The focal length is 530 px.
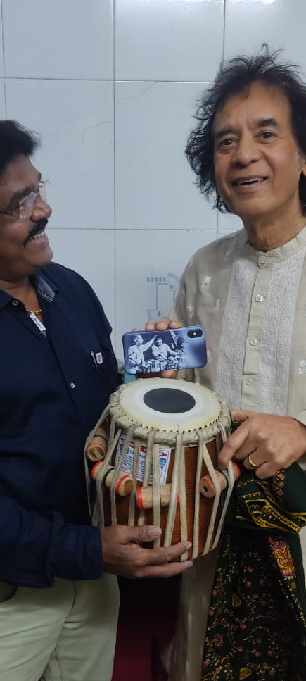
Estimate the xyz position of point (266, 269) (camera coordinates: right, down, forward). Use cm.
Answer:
(22, -14, 103)

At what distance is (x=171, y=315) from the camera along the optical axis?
1218mm

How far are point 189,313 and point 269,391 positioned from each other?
28cm

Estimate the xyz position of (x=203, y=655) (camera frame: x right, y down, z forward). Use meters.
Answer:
(0.10, 0.60, 0.98)

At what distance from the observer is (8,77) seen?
1652 millimetres

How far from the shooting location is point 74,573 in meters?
0.88

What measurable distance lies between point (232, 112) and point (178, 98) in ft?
2.51

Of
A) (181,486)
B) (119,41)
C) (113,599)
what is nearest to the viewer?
(181,486)

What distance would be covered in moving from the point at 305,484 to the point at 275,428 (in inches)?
4.0

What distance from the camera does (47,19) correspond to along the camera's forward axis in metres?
1.62

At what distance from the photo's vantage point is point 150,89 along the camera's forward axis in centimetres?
167

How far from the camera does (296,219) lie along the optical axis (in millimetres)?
1021

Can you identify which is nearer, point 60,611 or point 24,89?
point 60,611

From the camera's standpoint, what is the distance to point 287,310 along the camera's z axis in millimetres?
983

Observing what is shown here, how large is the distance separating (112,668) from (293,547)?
595 millimetres

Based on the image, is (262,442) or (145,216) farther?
(145,216)

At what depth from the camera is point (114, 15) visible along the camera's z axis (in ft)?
5.33

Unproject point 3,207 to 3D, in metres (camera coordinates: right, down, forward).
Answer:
(-0.25, -0.22, 0.90)

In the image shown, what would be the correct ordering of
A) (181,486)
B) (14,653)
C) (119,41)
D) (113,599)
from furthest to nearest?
1. (119,41)
2. (113,599)
3. (14,653)
4. (181,486)

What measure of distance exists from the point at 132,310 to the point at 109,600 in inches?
37.9

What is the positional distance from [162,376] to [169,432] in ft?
0.98

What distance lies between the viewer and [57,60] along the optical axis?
1644 mm

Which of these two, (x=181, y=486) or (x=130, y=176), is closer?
(x=181, y=486)
